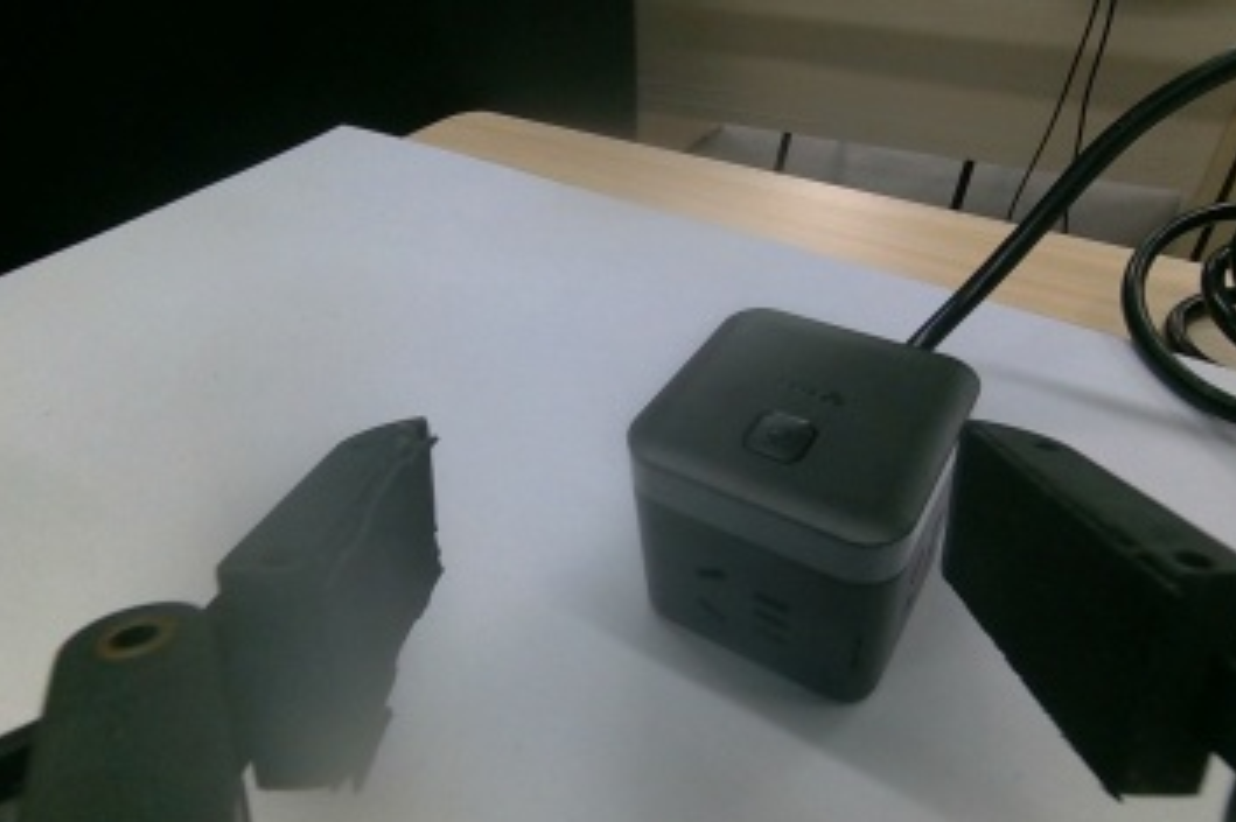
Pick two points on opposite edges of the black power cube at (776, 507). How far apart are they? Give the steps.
Real span ≈ 7.8 cm
Edge pixels: (729, 650), (836, 328)
Span in pixels = √((836 − 729)² + (650 − 328)²) = 339 px
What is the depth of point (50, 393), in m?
0.292
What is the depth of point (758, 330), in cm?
17.7
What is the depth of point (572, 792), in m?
0.159
